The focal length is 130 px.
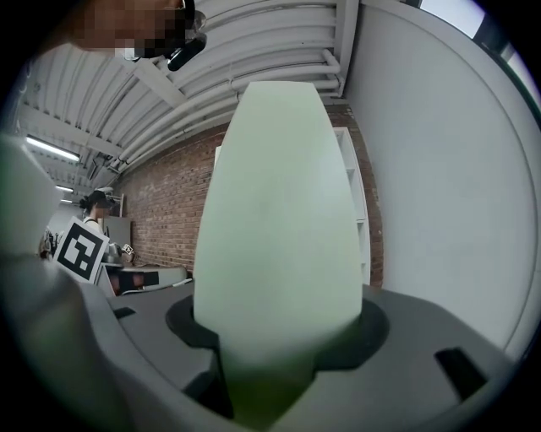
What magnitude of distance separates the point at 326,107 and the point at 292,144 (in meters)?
1.66

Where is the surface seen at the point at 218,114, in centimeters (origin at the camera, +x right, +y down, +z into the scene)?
(-65.2, -119.7, 121.4)

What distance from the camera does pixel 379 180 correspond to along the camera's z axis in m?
0.89

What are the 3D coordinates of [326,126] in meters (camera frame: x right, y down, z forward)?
(0.032, -0.054, 0.066)

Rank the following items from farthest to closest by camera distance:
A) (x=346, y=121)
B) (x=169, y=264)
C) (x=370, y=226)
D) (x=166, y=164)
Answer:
1. (x=166, y=164)
2. (x=169, y=264)
3. (x=346, y=121)
4. (x=370, y=226)

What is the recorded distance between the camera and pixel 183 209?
1311mm

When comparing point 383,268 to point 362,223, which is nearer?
point 362,223

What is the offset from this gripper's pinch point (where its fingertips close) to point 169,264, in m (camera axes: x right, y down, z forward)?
(-1.305, 0.568, 1.187)

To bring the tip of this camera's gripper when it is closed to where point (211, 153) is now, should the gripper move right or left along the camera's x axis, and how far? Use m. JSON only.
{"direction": "left", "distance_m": 0.708}

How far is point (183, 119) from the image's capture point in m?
1.11

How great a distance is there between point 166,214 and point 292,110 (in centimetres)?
191.3

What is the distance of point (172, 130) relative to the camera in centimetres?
120.8

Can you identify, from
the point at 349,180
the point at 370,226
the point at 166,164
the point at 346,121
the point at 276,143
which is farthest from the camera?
the point at 166,164

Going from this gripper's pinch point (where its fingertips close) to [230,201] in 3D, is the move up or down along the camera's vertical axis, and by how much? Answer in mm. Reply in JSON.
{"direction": "up", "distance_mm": 59}

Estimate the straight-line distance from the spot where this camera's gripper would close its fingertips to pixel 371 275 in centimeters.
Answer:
124.8

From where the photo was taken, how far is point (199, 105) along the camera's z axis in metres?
1.06

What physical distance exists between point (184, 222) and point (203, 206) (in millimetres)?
322

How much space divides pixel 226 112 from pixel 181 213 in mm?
1265

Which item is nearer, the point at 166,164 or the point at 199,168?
the point at 199,168

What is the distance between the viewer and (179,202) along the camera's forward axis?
1.33 m

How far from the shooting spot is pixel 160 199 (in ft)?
4.67

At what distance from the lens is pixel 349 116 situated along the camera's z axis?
104.9cm

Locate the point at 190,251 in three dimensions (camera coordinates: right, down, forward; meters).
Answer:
(-0.915, 0.404, 1.241)

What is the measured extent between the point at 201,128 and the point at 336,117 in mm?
1647

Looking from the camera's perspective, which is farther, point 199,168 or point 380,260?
point 199,168

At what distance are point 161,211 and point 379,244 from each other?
8.122ft

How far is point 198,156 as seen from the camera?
4.440ft
